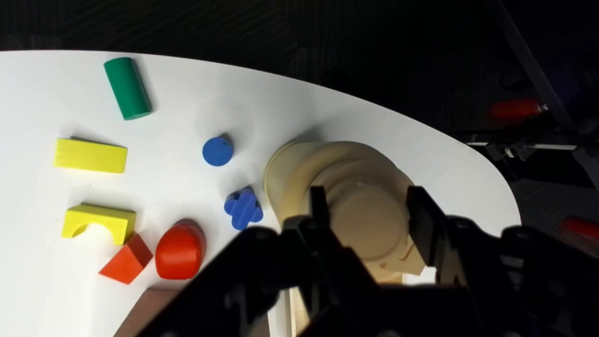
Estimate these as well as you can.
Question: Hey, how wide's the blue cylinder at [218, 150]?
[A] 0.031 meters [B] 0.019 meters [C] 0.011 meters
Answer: [A]

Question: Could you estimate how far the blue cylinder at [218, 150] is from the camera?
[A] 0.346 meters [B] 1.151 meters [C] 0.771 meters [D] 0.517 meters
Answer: [A]

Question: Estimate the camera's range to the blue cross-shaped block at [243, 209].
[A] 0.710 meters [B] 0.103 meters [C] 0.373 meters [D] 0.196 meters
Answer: [C]

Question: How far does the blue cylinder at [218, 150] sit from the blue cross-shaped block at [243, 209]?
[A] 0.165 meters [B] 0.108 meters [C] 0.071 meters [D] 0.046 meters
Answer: [C]

